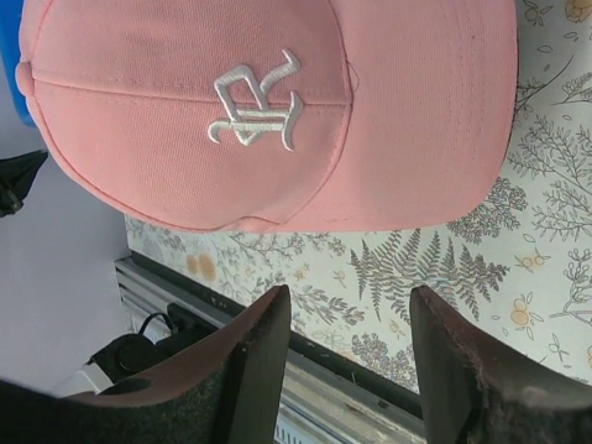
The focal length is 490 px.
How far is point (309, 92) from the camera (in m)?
0.221
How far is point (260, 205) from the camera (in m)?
0.261
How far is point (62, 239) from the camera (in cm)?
80.5
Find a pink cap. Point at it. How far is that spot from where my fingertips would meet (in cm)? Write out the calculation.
Where the fingertips would meet: pixel (350, 287), depth ≈ 14.9 cm
Pink cap: pixel (220, 76), depth ≈ 20.0 cm
Forward = object depth − fingertip depth = 20.0 − 14.9 = 5.1 cm
Right of the fingertips ≈ -5.4 cm
Down from the fingertips ≈ -8.1 cm
Straight-line distance = √(forward² + right² + down²) = √(5.1² + (-5.4)² + (-8.1)²) = 11.0 cm
